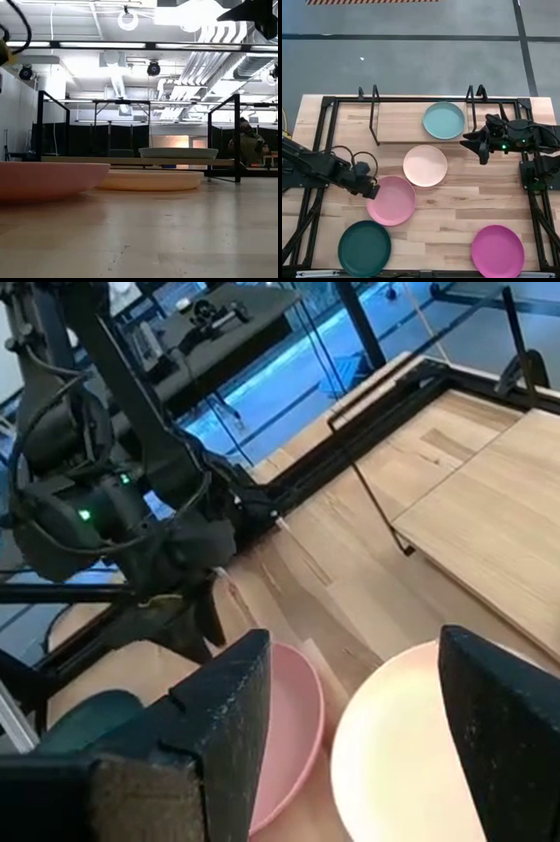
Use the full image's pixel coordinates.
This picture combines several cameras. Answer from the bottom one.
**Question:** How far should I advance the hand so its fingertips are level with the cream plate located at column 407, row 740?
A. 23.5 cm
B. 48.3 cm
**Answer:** A

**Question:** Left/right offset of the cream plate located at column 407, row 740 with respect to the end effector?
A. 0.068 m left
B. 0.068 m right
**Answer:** B

